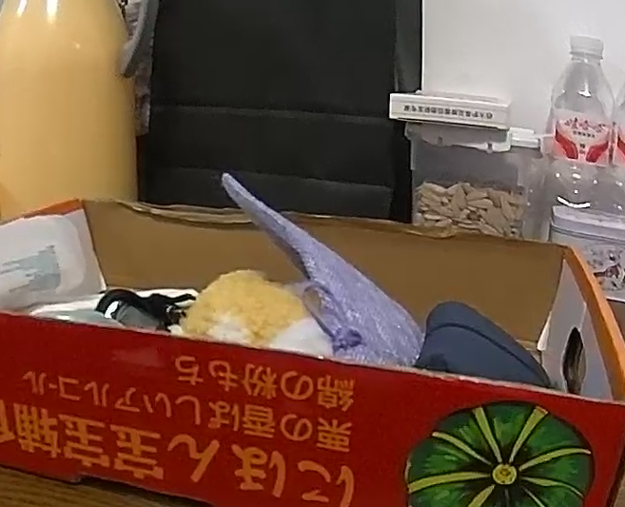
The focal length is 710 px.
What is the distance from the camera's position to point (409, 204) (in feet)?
2.134

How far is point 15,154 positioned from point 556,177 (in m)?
0.487

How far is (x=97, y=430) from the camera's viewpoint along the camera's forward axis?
239mm

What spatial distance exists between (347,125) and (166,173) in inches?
7.76

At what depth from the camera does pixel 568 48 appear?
65.9 cm

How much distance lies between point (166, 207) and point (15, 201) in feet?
0.659

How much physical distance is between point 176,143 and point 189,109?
0.037 meters

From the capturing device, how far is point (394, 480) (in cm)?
21.4

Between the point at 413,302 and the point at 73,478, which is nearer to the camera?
the point at 73,478

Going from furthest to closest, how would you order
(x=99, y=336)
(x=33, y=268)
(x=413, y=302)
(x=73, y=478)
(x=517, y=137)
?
(x=517, y=137) > (x=413, y=302) > (x=33, y=268) > (x=73, y=478) > (x=99, y=336)

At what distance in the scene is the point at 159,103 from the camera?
0.700 metres

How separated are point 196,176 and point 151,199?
0.188 ft

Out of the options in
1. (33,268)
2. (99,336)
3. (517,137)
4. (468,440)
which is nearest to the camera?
(468,440)

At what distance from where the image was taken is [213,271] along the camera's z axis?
1.521 feet

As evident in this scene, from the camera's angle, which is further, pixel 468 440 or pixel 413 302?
pixel 413 302

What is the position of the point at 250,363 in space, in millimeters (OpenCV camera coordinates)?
(-19, 34, 215)

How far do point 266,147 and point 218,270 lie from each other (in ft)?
0.760

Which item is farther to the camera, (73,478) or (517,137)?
(517,137)

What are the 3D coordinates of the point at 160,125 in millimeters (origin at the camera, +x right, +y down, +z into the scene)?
(-151, -134, 702)

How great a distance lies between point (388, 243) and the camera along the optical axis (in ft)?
1.407

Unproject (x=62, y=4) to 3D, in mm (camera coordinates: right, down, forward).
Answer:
(-209, -225, 564)

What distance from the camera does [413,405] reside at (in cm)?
20.5

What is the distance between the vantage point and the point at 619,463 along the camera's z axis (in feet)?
0.635
